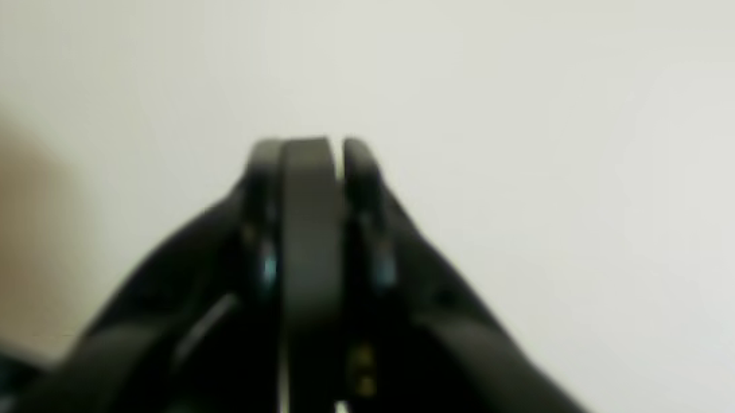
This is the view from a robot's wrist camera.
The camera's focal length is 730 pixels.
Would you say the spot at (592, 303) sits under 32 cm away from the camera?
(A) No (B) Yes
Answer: (B) Yes
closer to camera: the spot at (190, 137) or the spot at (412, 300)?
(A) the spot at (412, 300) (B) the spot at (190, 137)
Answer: (A) the spot at (412, 300)
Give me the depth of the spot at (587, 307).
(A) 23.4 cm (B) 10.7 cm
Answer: (A) 23.4 cm
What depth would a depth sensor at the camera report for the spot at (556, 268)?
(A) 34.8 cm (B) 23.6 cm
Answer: (B) 23.6 cm
